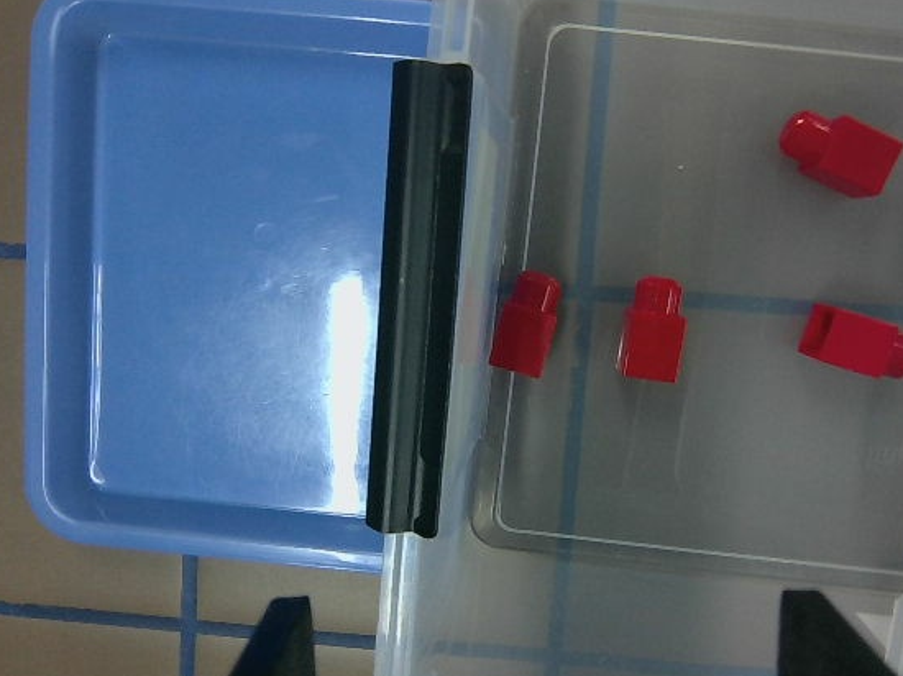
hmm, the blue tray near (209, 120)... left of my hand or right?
Left.
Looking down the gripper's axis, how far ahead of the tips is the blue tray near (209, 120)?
12.1 inches.
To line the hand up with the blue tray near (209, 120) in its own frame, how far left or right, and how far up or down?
6.9 inches to the left and 6.0 inches up.
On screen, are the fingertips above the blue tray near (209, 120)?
No.
